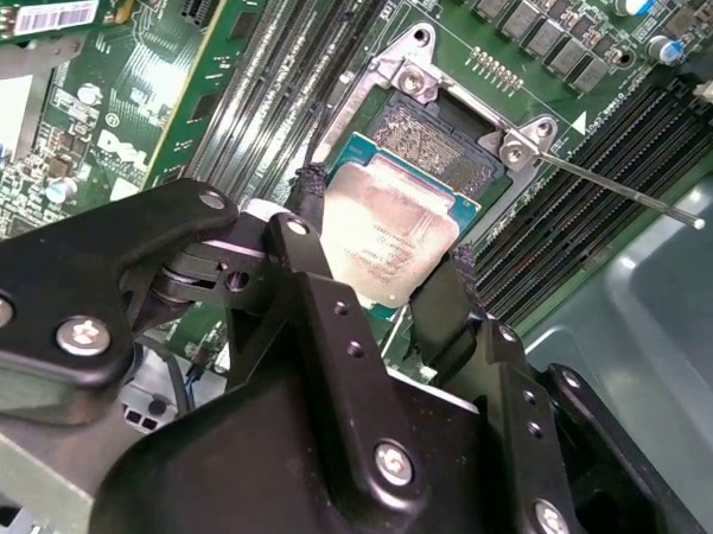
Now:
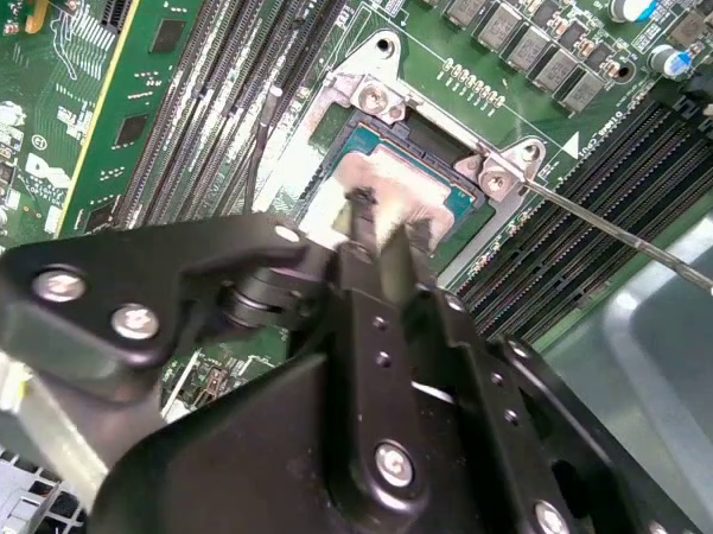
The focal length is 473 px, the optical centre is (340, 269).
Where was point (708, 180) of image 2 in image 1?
[697, 154]
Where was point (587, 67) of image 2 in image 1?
[594, 54]
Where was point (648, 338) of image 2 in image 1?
[645, 292]
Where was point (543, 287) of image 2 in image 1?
[553, 250]
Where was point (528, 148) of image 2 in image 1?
[542, 126]
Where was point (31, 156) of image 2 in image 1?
[104, 132]
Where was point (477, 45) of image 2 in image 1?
[501, 35]
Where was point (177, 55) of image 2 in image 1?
[244, 42]
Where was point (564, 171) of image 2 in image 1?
[572, 146]
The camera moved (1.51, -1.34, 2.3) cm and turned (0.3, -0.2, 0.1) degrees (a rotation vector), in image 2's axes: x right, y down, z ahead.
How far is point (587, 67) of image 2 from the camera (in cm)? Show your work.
In image 1: (594, 54)
Lens distortion: small
With the camera's turn undone = (594, 54) rotated by (-0.3, 0.2, -0.1) degrees = (595, 56)
Parallax in y = 56 - 67 = -11 px
Pixels from centre = 56 - 269 = -213 px
Depth = (focal length * move down - pixels from centre * move ahead) / parallax = (473 * (-1.34) - (-213) * 2.3) / (-11) = (-633.82 - (-489.9)) / (-11) = -143.92 / (-11) = 13.1 cm
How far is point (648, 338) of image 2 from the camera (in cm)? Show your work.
In image 1: (645, 292)
Lens distortion: small
With the camera's turn undone = (645, 292) rotated by (-0.3, 0.2, -0.1) degrees = (647, 294)
Parallax in y = 294 - 338 = -44 px
Pixels from centre = 294 - 269 = 25 px
Depth = (focal length * move down - pixels from centre * move ahead) / parallax = (473 * (-1.34) - 25 * 2.3) / (-44) = (-633.82 - 57.5) / (-44) = -691.32 / (-44) = 15.7 cm
